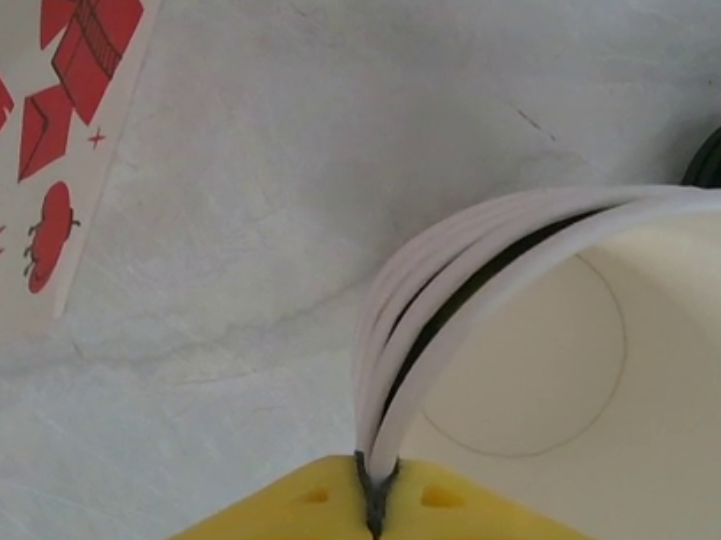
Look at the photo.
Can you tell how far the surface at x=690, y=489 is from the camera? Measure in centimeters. 14.3 cm
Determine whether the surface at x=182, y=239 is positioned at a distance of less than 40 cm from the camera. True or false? true
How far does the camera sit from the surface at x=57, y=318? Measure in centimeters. 25.7 cm
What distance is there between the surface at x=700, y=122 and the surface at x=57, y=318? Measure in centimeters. 25.0 cm
